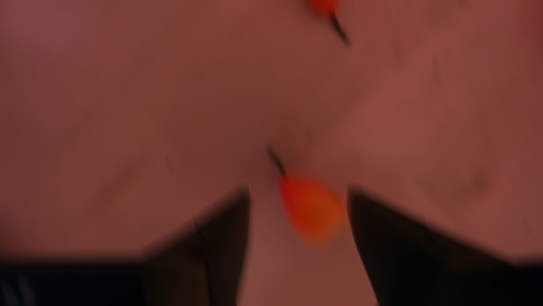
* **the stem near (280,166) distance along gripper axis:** 4.2 centimetres
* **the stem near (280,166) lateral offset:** left 0.6 centimetres
